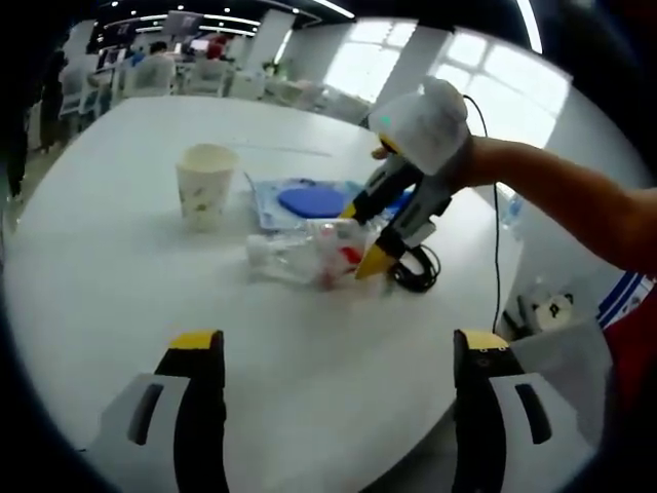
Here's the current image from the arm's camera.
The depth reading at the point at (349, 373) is 16.7 centimeters.
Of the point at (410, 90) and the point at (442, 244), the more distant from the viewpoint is the point at (410, 90).
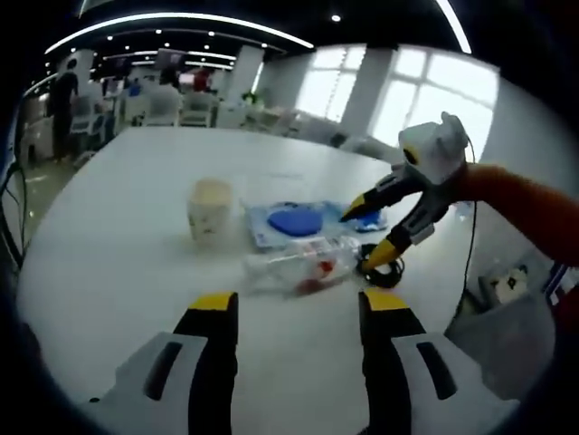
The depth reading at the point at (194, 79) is 409.4 centimeters.
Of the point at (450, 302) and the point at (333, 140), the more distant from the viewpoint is the point at (333, 140).
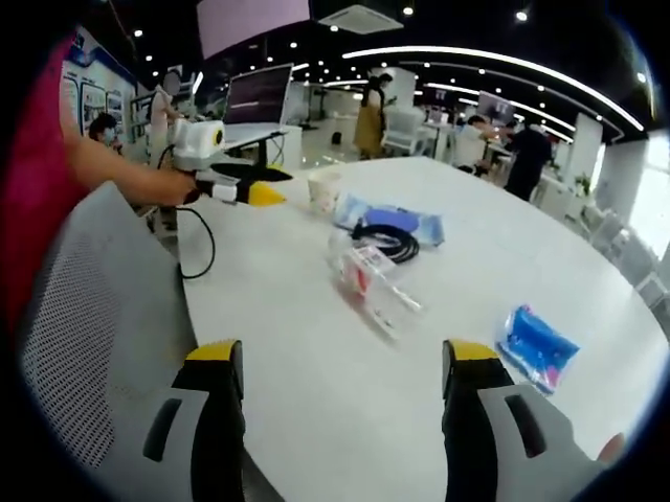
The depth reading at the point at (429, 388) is 18.1 centimeters.
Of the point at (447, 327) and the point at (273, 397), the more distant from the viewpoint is the point at (447, 327).
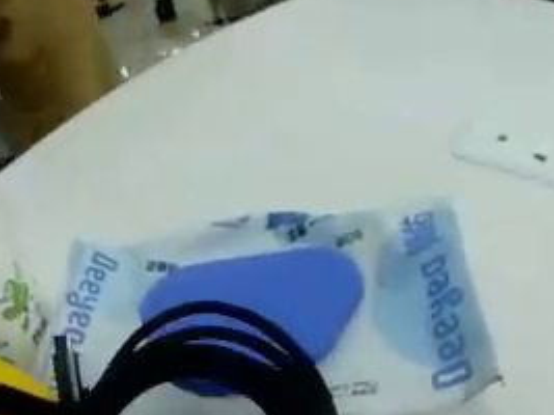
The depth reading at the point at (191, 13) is 442.3 centimeters.
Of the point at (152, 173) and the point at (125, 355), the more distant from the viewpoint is the point at (152, 173).
